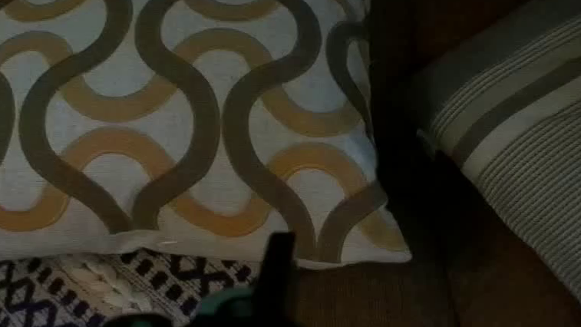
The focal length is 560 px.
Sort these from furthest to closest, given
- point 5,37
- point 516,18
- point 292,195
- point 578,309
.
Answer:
1. point 516,18
2. point 578,309
3. point 5,37
4. point 292,195

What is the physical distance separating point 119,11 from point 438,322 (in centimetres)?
51.3

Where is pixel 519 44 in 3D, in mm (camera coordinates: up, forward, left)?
(152, 709, -294)

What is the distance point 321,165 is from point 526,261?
387mm

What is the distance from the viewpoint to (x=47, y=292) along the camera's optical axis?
704 mm

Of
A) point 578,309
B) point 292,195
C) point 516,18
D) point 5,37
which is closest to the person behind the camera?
point 292,195

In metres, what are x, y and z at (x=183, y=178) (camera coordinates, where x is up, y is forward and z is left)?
(-0.013, 0.477, 0.088)

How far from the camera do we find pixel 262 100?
1.585ft

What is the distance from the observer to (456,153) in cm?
71.2

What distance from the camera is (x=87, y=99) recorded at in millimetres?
501

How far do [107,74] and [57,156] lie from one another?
8.1 centimetres

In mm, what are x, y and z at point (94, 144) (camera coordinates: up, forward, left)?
(15, 489, 162)

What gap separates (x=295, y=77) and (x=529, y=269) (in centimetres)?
42.2

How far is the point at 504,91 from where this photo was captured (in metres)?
0.688

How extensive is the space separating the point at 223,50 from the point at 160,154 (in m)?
0.108

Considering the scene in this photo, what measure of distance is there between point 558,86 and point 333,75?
337 mm

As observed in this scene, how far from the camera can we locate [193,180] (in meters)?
0.476

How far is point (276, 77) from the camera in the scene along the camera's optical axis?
490 millimetres

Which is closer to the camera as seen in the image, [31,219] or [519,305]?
[31,219]

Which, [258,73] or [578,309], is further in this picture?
[578,309]

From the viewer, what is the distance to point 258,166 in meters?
0.470

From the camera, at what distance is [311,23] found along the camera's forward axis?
52.0cm

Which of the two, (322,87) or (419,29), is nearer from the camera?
(322,87)
